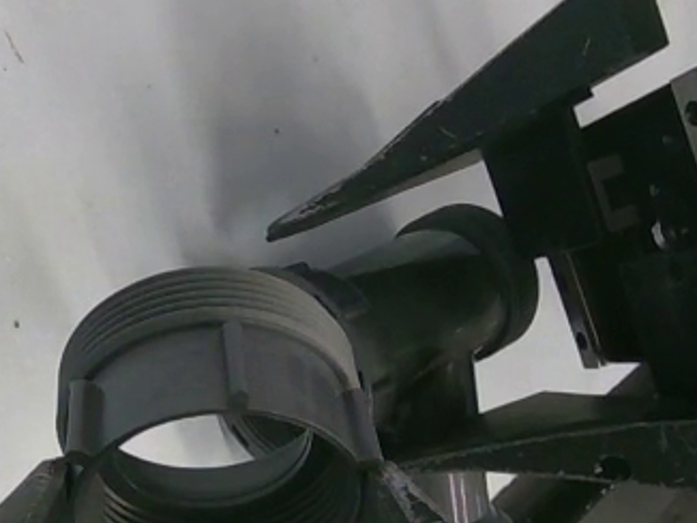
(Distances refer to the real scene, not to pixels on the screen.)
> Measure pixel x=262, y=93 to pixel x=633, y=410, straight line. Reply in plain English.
~16.2 cm
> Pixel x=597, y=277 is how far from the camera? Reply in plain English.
27.9 cm, roughly.
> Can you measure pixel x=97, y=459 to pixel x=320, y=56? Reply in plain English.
Just about 22.6 cm.
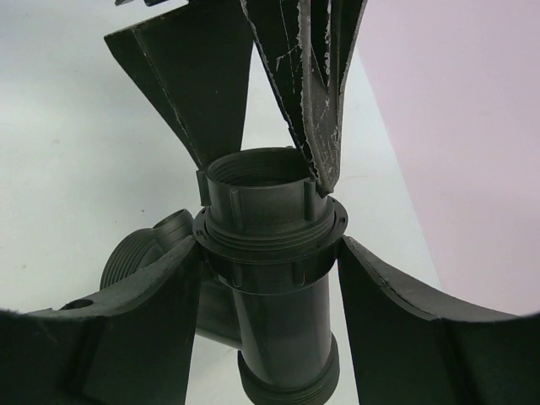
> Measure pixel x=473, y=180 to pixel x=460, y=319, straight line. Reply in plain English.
~62.5 cm
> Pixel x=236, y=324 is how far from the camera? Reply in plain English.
16.8 cm, roughly.
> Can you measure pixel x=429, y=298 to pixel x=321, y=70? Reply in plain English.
Just about 7.9 cm.
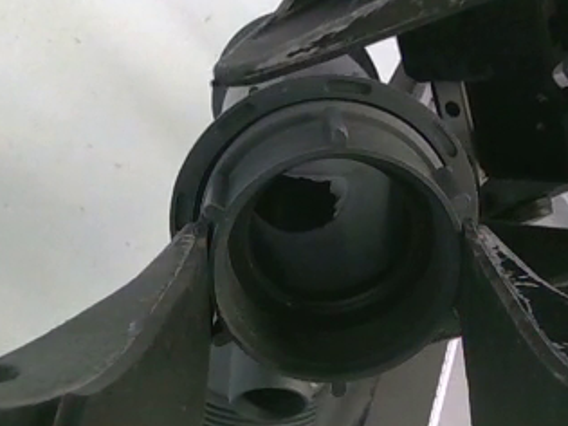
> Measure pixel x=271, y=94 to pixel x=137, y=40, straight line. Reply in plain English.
~36.8 cm
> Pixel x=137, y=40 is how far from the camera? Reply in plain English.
48.3 cm, roughly.
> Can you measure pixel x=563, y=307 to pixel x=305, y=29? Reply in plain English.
Just about 9.5 cm.
